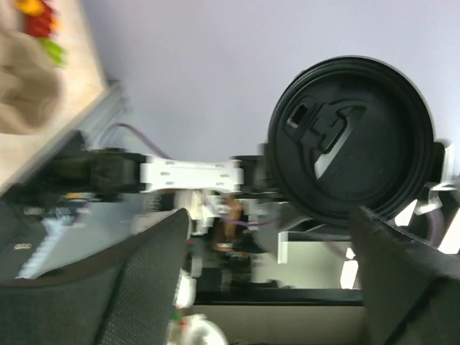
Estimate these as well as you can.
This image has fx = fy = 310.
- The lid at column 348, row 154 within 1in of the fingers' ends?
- No
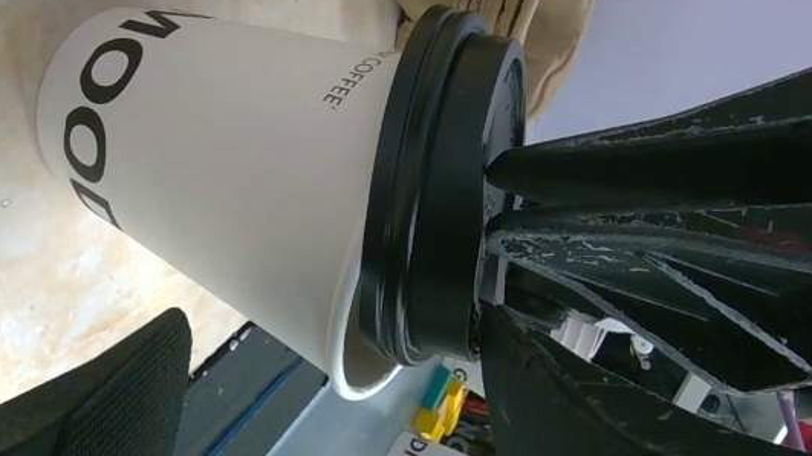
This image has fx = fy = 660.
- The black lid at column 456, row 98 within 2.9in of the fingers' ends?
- Yes
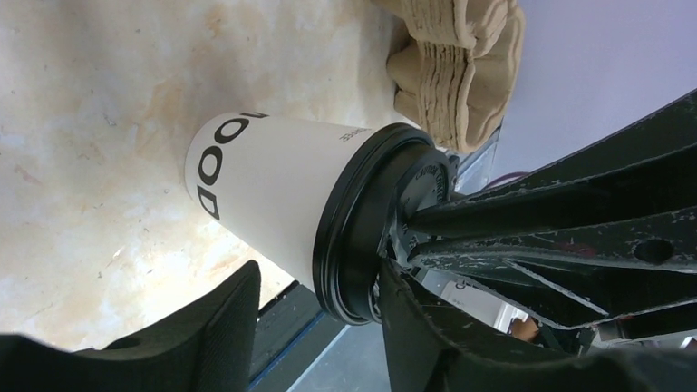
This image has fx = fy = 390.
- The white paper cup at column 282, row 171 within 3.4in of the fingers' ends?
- Yes
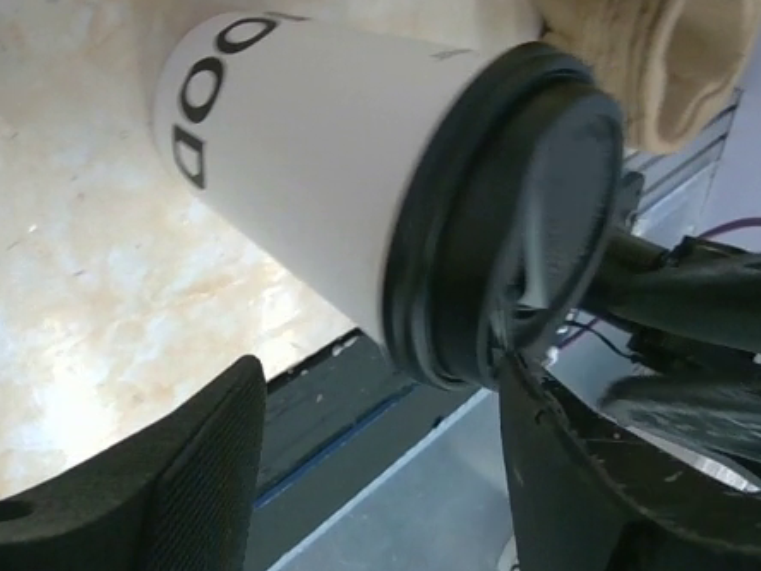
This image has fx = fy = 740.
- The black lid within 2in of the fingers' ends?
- Yes
